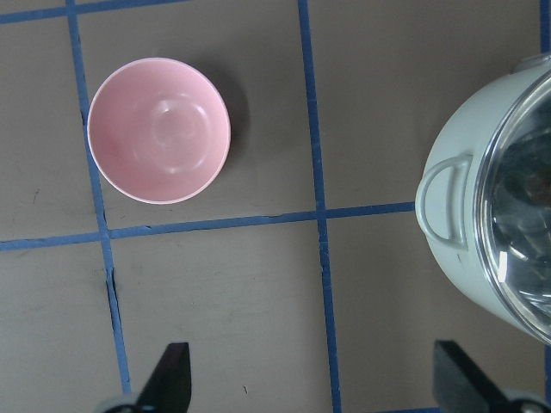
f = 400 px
Q: Please verify whether the lens is less than 3 inches from the spot at x=484, y=399.
A: no
Q: What is the distance between the camera and the spot at x=93, y=77? Say it as you would aloud.
A: seventeen inches
Q: depth of the spot at x=380, y=69
Say it as you would aloud.
A: sixteen inches
Q: Estimate depth: the spot at x=424, y=32. Say it as you would aloud.
A: sixteen inches
Q: please estimate depth for the spot at x=328, y=367
Say it as you would aloud.
A: eighteen inches
